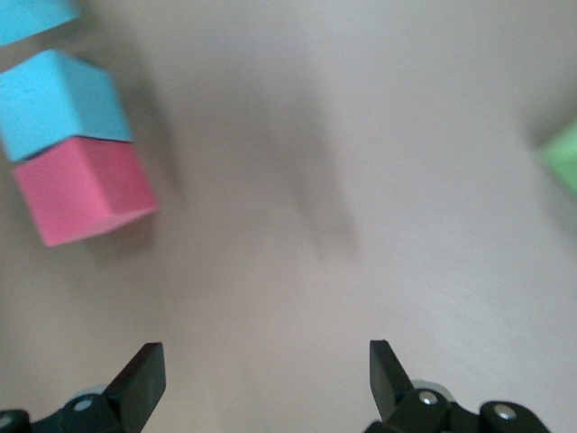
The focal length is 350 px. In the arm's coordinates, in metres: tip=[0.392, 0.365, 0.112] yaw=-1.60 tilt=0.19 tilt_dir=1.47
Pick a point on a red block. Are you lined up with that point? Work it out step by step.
Red block: at (86, 189)
Spot straight below the gripper: (302, 278)
Error right in the picture ≈ -0.142 m
Error up in the picture ≈ 0.073 m
Picture right, in the arm's axes = (cos(yaw), sin(yaw)) = (cos(-1.60), sin(-1.60)) = (-0.029, -1.000)
Picture up, in the arm's axes = (-sin(yaw), cos(yaw)) = (1.000, -0.029)
Move = error right · picture right + error up · picture up = -0.142 · (-0.029, -1.000) + 0.073 · (1.000, -0.029) = (0.077, 0.140) m
New position = tip + move = (0.392, 0.365) + (0.077, 0.140) = (0.469, 0.505) m
Length of the move = √(0.077² + 0.140²) = 0.160 m
Lined up (within 0.02 m)? 0.160 ≥ 0.02, so no
